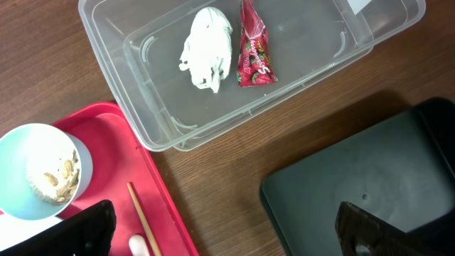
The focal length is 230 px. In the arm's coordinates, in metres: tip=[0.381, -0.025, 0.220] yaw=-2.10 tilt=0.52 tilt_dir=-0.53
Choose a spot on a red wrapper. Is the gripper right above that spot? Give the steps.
Red wrapper: at (254, 71)
Spot straight below the gripper: (226, 166)
Error right in the image ≈ 0.038 m
Error up in the image ≈ 0.129 m
Image right, in the arm's axes = (cos(yaw), sin(yaw)) = (cos(-2.10), sin(-2.10)) = (-0.505, -0.863)
Image up, in the arm's axes = (-sin(yaw), cos(yaw)) = (0.863, -0.505)
Move = error right · image right + error up · image up = 0.038 · (-0.505, -0.863) + 0.129 · (0.863, -0.505) = (0.092, -0.098) m
Goal = tip + move = (0.381, -0.025) + (0.092, -0.098) = (0.473, -0.123) m
Distance to move = √(0.092² + (-0.098)²) = 0.134 m
Lined up (within 0.02 m)? 0.134 ≥ 0.02, so no
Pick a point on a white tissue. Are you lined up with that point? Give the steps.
White tissue: at (207, 48)
Spot straight below the gripper: (226, 166)
Error right in the image ≈ -0.024 m
Error up in the image ≈ 0.155 m
Image right, in the arm's axes = (cos(yaw), sin(yaw)) = (cos(-2.10), sin(-2.10)) = (-0.505, -0.863)
Image up, in the arm's axes = (-sin(yaw), cos(yaw)) = (0.863, -0.505)
Move = error right · image right + error up · image up = -0.024 · (-0.505, -0.863) + 0.155 · (0.863, -0.505) = (0.146, -0.058) m
Goal = tip + move = (0.381, -0.025) + (0.146, -0.058) = (0.527, -0.083) m
Distance to move = √(0.146² + (-0.058)²) = 0.157 m
Lined up (within 0.02 m)? 0.157 ≥ 0.02, so no
